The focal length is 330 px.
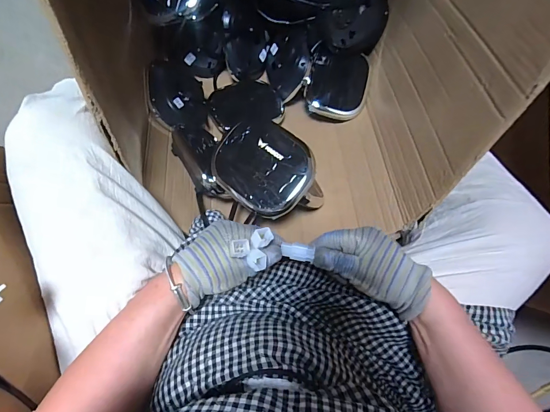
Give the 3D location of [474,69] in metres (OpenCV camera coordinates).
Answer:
(0.224, -0.153, 0.429)

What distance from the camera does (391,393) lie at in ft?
1.249

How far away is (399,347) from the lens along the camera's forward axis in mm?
403

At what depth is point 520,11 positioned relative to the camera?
1.226ft

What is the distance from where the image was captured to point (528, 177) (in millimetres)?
631

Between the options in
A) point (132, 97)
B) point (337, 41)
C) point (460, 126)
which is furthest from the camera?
point (337, 41)

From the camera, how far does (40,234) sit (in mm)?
315

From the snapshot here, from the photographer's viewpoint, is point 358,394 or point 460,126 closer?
point 358,394

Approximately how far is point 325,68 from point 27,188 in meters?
0.557

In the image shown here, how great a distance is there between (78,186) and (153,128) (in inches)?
9.50

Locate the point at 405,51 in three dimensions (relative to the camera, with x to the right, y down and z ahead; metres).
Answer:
(0.207, -0.249, 0.599)

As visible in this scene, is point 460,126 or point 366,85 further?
point 366,85

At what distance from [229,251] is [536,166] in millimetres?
550

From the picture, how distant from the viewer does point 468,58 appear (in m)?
0.445

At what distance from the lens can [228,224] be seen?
36.1 centimetres

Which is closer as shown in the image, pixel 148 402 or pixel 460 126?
pixel 148 402

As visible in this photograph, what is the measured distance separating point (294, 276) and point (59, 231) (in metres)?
0.293

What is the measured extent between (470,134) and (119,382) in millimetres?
454

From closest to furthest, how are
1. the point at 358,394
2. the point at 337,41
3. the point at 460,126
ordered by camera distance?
1. the point at 358,394
2. the point at 460,126
3. the point at 337,41

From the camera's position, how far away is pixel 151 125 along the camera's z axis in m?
0.534

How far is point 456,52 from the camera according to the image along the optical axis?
47.2 centimetres

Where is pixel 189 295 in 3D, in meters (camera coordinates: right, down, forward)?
(-0.090, 0.094, 0.331)

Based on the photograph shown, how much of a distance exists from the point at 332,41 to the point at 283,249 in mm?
452
